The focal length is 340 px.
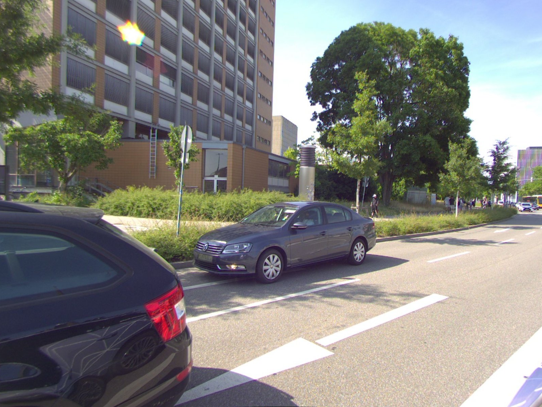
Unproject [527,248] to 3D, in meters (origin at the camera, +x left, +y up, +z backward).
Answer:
(-8.51, -1.43, -10.97)

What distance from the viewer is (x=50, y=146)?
882 inches

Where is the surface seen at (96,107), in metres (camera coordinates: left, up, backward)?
(3.42, 1.82, -6.67)

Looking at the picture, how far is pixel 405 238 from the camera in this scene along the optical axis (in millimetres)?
13283

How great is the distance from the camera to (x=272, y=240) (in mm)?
6051

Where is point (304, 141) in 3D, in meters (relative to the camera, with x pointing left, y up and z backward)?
(-2.48, 4.35, -24.41)

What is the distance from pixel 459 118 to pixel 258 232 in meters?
29.1

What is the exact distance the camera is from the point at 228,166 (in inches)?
983

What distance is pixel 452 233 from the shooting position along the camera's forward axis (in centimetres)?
1591

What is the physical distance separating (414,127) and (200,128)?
81.7 feet

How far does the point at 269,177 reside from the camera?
31.5 metres

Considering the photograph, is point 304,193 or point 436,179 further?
point 436,179

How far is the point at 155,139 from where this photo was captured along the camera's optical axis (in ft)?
85.9

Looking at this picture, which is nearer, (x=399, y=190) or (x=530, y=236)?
(x=530, y=236)

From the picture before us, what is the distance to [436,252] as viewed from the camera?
9.77 metres

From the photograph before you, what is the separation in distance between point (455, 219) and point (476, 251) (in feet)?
32.3

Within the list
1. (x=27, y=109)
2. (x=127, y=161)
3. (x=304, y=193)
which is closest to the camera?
(x=27, y=109)

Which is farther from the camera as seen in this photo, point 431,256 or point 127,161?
point 127,161

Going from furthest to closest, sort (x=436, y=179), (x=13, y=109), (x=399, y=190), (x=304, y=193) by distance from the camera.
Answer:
(x=399, y=190) > (x=436, y=179) > (x=304, y=193) > (x=13, y=109)

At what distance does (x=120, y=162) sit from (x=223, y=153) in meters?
8.26

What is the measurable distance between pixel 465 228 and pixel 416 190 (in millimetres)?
29646

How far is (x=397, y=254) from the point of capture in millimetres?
9315

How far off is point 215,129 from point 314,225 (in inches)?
1602
